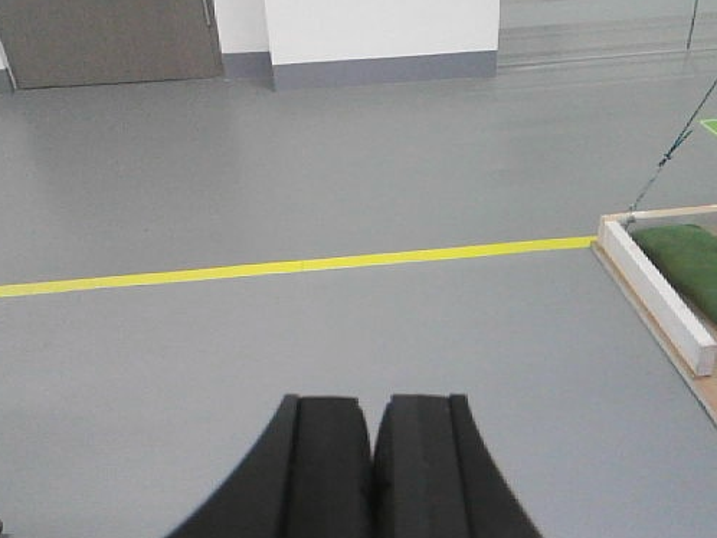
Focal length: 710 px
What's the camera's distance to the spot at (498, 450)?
1253 mm

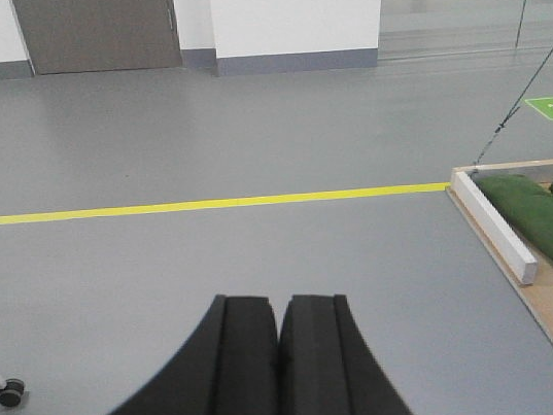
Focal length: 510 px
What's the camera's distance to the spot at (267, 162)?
2074 mm

